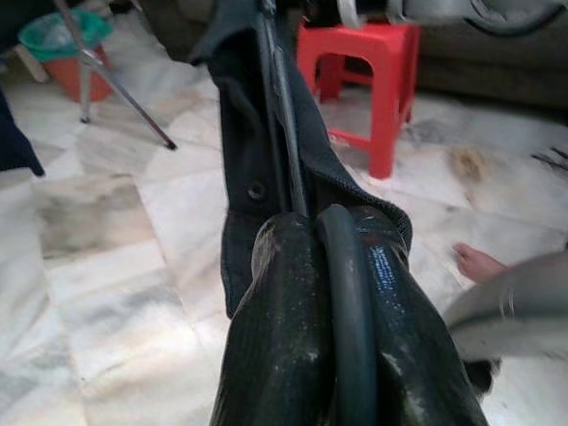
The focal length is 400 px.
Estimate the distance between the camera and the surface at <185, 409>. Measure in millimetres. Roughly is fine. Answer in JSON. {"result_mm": 852}
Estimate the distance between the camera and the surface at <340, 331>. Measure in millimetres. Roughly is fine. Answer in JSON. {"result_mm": 58}
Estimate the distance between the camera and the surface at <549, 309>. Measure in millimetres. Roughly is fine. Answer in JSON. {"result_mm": 336}
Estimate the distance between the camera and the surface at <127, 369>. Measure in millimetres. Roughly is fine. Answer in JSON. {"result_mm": 913}
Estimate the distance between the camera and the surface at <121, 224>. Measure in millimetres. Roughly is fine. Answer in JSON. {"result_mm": 1166}
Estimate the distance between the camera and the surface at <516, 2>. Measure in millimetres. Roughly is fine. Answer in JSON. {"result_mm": 264}
